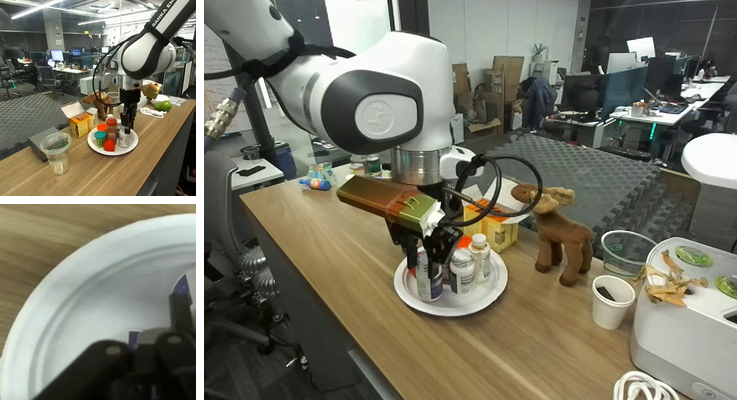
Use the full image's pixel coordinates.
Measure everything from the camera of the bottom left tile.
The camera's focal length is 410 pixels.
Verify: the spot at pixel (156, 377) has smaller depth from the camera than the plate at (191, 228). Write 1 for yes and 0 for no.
1
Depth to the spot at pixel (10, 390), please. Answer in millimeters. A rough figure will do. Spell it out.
Two hundred forty-nine millimetres
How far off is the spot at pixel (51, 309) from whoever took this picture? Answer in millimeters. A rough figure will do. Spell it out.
Two hundred thirty millimetres
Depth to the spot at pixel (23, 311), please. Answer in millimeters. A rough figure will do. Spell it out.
Two hundred thirty-two millimetres
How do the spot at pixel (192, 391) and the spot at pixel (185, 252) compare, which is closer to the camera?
The spot at pixel (192, 391)
